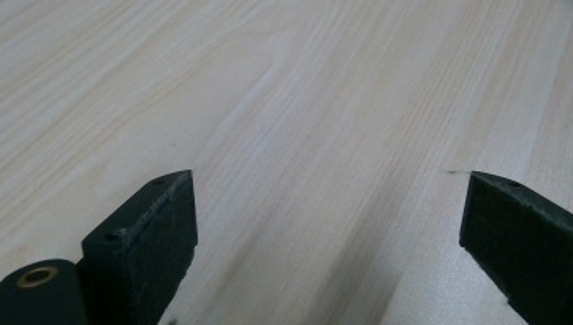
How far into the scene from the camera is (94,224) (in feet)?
0.433

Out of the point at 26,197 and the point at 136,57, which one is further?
the point at 136,57

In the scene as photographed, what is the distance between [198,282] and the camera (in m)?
0.123

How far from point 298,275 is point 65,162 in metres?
0.104

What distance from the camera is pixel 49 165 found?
0.142m

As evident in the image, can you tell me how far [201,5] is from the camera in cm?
18.4

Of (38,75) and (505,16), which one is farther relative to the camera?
(505,16)

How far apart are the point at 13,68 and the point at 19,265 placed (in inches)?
3.70

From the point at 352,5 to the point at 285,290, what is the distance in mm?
152

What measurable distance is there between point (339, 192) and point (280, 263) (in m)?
0.037

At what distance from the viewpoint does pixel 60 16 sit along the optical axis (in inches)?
7.04

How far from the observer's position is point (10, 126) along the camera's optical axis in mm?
150

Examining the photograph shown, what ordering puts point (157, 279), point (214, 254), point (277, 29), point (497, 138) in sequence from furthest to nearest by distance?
point (277, 29) → point (497, 138) → point (214, 254) → point (157, 279)

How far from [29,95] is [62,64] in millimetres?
21

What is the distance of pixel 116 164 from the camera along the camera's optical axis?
0.143 m

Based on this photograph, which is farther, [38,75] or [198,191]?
[38,75]

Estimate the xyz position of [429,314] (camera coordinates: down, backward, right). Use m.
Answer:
(0.055, -0.120, 0.052)

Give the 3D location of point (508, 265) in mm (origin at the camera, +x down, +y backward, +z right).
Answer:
(24, -77, 52)

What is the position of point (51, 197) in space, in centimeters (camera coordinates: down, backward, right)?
(1.4, -13.6, -9.1)

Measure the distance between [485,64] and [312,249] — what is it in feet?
0.431

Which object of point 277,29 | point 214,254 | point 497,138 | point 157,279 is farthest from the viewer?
point 277,29

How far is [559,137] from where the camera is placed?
0.154 m

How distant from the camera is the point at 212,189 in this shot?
0.139 metres
